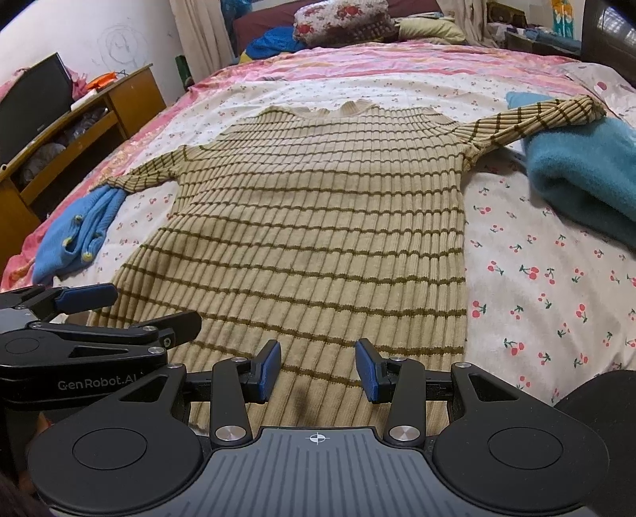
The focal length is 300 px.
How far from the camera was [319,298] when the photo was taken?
0.231m

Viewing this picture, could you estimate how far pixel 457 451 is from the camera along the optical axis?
0.156 feet

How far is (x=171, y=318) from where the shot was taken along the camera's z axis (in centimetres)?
14.9

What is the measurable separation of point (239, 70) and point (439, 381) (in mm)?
1403

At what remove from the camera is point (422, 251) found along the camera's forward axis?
23.6cm

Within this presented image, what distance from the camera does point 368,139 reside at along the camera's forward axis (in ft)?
1.185

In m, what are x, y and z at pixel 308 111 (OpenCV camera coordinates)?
(-0.018, -0.296, 0.481)

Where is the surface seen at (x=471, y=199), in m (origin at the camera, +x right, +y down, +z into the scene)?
(0.162, -0.080, 0.279)

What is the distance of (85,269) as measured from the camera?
358 mm

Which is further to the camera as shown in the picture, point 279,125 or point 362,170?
point 279,125

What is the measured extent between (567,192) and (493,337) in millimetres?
183

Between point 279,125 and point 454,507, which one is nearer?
point 454,507

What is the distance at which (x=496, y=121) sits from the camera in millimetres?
273

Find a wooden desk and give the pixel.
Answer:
[79, 119]

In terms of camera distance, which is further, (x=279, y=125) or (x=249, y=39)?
(x=249, y=39)

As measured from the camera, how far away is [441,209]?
25.7cm

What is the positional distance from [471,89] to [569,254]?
1.660ft

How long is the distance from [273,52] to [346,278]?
2008 millimetres
